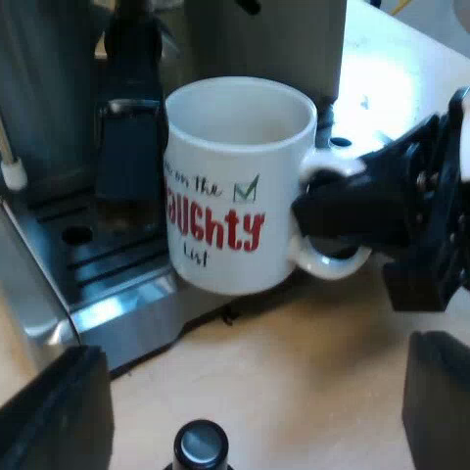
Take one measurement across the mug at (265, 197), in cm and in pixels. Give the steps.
Actual span ≈ 11.7 cm
Opposite edges: (257, 78), (272, 286)
Span in pixels = √((272 − 257)² + (286 − 78)²) = 209 px
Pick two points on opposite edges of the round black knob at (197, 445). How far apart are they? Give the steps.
Actual span ≈ 2.3 cm
Opposite edges: (174, 445), (227, 445)
Span in pixels = 227 − 174 = 53 px
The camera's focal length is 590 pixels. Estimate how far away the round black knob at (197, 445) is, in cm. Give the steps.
Distance from the camera = focal length × actual span ÷ span in pixels = 590 × 2.3 ÷ 53 = 25.6 cm
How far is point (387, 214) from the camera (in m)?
0.270
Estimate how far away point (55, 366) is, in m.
0.104
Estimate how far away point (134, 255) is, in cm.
35.9
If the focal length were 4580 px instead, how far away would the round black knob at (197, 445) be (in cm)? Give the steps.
Distance from the camera = focal length × actual span ÷ span in pixels = 4580 × 2.3 ÷ 53 = 198.8 cm
